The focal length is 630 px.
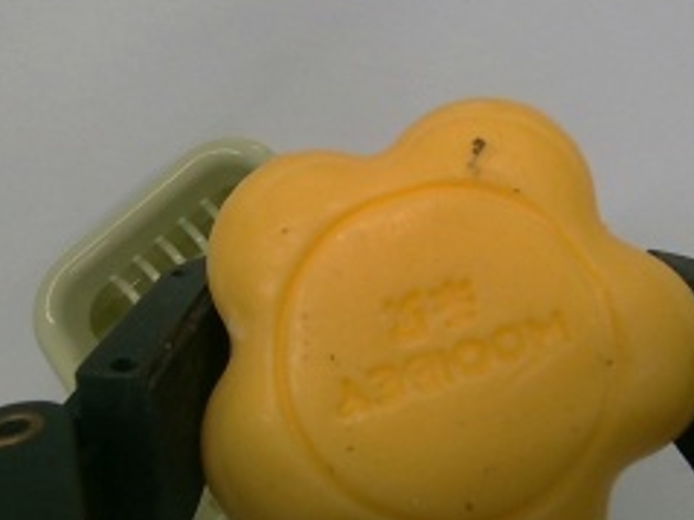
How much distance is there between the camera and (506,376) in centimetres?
6.5

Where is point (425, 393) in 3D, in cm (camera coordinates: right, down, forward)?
(0.8, 1.4, 6.5)

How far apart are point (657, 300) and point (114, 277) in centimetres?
15.6

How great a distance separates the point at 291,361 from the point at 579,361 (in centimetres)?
3.0

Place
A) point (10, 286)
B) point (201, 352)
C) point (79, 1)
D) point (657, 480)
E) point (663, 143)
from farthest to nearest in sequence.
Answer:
point (79, 1) → point (10, 286) → point (663, 143) → point (657, 480) → point (201, 352)

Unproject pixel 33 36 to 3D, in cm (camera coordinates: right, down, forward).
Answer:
(-11.9, -8.5, 24.1)

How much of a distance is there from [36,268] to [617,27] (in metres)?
0.21

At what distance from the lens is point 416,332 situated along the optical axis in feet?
0.22

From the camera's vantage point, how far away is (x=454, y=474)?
64 millimetres

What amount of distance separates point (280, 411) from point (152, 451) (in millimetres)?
14

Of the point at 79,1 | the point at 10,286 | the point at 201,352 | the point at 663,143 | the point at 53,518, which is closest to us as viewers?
the point at 53,518

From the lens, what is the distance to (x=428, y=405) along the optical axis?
65 mm

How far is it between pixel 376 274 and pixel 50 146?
19.8 cm

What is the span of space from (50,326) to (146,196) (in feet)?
0.14

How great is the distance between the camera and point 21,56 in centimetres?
23.9

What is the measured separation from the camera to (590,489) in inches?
2.59

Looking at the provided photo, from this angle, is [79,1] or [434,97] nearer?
[434,97]

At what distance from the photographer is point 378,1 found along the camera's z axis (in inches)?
8.75

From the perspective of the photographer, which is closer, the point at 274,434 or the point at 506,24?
the point at 274,434

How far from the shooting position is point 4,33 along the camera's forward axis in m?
0.24

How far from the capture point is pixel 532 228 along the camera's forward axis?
6.7 cm

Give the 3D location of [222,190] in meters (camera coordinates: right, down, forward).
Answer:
(-0.037, -0.021, 0.188)
